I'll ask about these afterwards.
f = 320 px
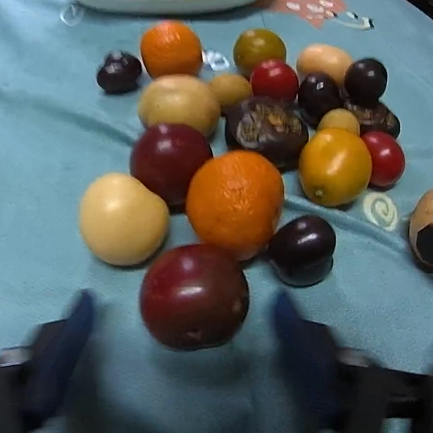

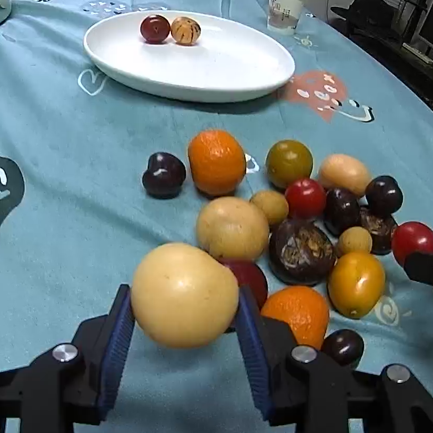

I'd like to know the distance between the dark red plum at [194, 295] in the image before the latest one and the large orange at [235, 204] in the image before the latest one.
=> 3.8 cm or so.
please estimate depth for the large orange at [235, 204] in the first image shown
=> Roughly 11.8 cm from the viewpoint.
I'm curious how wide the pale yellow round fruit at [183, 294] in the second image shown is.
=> My estimate is 3.8 cm.
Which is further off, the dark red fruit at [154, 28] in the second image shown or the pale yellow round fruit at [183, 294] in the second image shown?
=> My answer is the dark red fruit.
